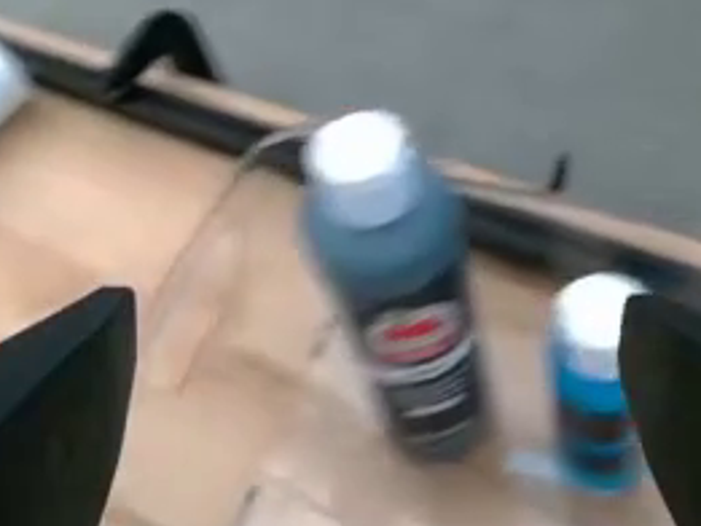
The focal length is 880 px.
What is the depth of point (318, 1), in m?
2.009
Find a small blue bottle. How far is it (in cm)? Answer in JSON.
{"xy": [594, 382], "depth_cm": 27.4}
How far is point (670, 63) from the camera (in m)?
1.622
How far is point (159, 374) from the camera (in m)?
0.418
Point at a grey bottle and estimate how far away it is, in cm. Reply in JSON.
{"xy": [398, 296], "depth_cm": 26.9}
